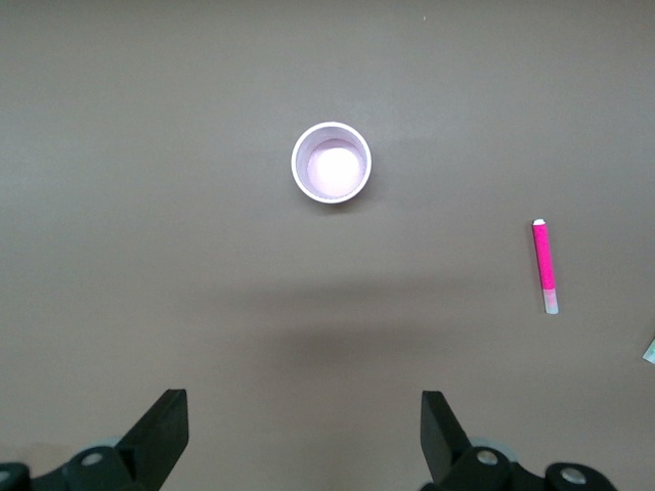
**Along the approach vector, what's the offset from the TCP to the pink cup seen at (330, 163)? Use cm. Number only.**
37.8

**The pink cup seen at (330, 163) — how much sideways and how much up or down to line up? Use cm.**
0.9 right, 14.5 up

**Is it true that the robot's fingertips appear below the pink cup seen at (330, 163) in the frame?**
yes

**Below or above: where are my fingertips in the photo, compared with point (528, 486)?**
above

